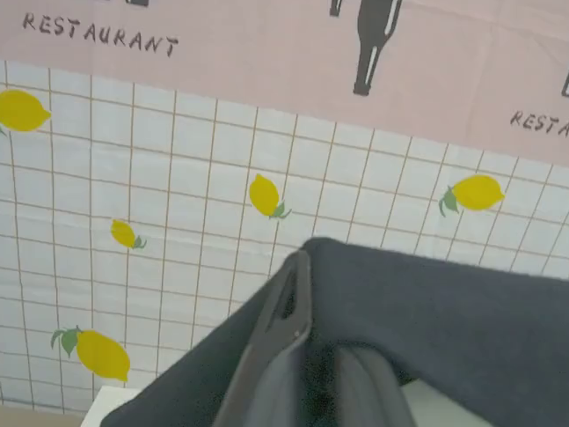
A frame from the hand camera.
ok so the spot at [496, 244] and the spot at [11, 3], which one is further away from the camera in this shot spot at [496, 244]
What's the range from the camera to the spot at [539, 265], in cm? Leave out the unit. 62.8
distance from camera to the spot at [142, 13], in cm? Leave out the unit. 50.8
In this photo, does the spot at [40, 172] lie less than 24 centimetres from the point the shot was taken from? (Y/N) N
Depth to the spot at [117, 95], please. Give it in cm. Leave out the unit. 53.9
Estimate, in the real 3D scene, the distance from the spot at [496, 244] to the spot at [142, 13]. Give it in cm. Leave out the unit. 54.9
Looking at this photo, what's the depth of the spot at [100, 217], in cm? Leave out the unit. 59.3
